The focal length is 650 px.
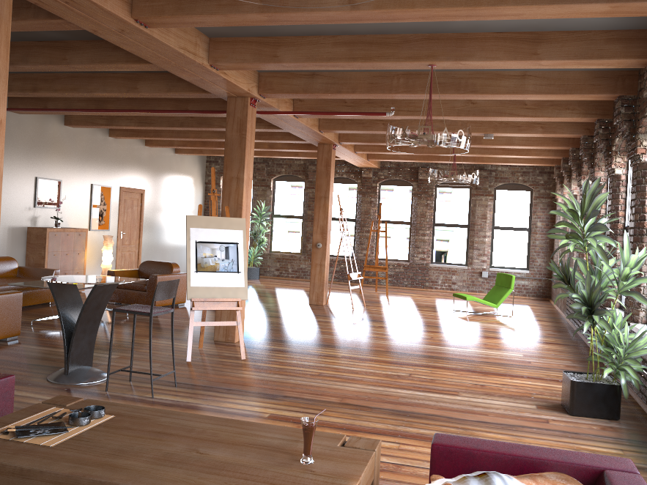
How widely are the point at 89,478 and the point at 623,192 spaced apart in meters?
7.60

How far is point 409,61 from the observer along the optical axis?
20.0 ft

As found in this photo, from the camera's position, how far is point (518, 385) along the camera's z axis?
673 cm

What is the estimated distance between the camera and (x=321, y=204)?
40.6ft

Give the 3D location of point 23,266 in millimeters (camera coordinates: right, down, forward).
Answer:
(-4999, 395, 10834)

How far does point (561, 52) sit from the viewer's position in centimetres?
575

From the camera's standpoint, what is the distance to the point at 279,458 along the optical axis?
2758 mm

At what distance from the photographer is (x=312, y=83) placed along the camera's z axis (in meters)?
7.85

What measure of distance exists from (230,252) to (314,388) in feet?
6.66

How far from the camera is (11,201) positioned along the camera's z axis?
1093 centimetres

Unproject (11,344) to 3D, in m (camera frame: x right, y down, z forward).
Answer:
(-3.50, 1.15, 7.31)

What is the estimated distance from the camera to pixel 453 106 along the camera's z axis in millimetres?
8865

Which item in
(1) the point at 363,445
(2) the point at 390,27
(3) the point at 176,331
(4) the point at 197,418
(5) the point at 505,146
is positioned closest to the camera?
(1) the point at 363,445

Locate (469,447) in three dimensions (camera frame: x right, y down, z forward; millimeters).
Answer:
(645, 906, 2899)

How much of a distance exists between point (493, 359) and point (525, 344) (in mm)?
1435

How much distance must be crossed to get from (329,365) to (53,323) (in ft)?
13.4

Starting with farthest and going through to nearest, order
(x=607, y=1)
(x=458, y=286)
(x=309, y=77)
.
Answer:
(x=458, y=286)
(x=309, y=77)
(x=607, y=1)

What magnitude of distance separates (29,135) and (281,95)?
5.58 metres

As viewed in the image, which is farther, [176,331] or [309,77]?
[176,331]

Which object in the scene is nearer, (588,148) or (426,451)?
(426,451)

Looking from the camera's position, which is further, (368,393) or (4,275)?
(4,275)

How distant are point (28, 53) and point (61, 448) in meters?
5.75

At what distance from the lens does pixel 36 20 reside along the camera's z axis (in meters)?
5.41
